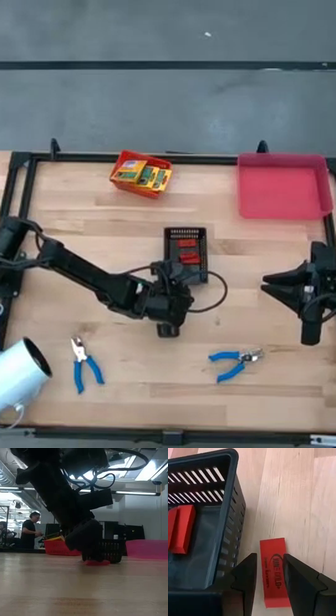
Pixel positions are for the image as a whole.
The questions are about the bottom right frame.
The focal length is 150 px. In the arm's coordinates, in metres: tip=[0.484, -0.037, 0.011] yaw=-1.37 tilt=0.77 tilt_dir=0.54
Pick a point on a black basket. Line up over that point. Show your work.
Black basket: at (205, 541)
Going straight down, the gripper lands at: (271, 562)
Offset right in the image ≈ -0.067 m
Offset up in the image ≈ 0.025 m
Image right, in the arm's axes = (cos(yaw), sin(yaw)) = (cos(-1.37), sin(-1.37)) = (0.199, -0.980)
Image up, in the arm's axes = (-sin(yaw), cos(yaw)) = (0.980, 0.199)
Move = offset right · image right + offset up · image up = -0.067 · (0.199, -0.980) + 0.025 · (0.980, 0.199) = (0.011, 0.071) m
Target = tip + move = (0.484, -0.037) + (0.011, 0.071) = (0.495, 0.034) m
Distance to move = √(0.011² + 0.071²) = 0.072 m
Already lined up (within 0.02 m)? 0.072 ≥ 0.02, so no
